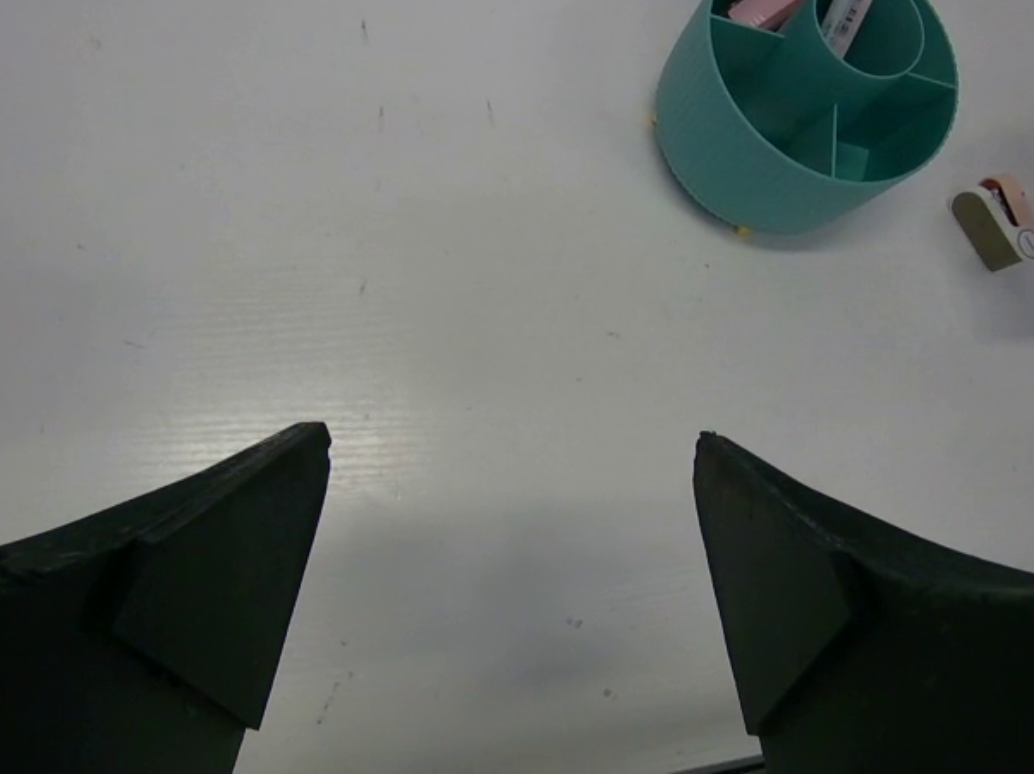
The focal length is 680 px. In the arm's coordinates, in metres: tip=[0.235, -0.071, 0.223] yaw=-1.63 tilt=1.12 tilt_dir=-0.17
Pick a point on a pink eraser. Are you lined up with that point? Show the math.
Pink eraser: at (772, 2)
Where the gripper would land, going straight down: (430, 489)
Error right in the image ≈ 0.171 m
Error up in the image ≈ 0.266 m
Image right, in the arm's axes = (cos(yaw), sin(yaw)) = (cos(-1.63), sin(-1.63)) = (-0.059, -0.998)
Image up, in the arm's axes = (-sin(yaw), cos(yaw)) = (0.998, -0.059)
Move = error right · image right + error up · image up = 0.171 · (-0.059, -0.998) + 0.266 · (0.998, -0.059) = (0.255, -0.186) m
New position = tip + move = (0.235, -0.071) + (0.255, -0.186) = (0.490, -0.257) m
Distance to move = √(0.255² + (-0.186)²) = 0.316 m
Lined up (within 0.02 m)? 0.316 ≥ 0.02, so no
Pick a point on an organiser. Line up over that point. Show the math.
Organiser: at (802, 143)
Where the gripper would land, going straight down: (430, 489)
Error right in the image ≈ 0.187 m
Error up in the image ≈ 0.184 m
Image right, in the arm's axes = (cos(yaw), sin(yaw)) = (cos(-1.63), sin(-1.63)) = (-0.059, -0.998)
Image up, in the arm's axes = (-sin(yaw), cos(yaw)) = (0.998, -0.059)
Move = error right · image right + error up · image up = 0.187 · (-0.059, -0.998) + 0.184 · (0.998, -0.059) = (0.173, -0.197) m
New position = tip + move = (0.235, -0.071) + (0.173, -0.197) = (0.408, -0.268) m
Distance to move = √(0.173² + (-0.197)²) = 0.262 m
Lined up to begin with (within 0.02 m)? 0.262 ≥ 0.02, so no
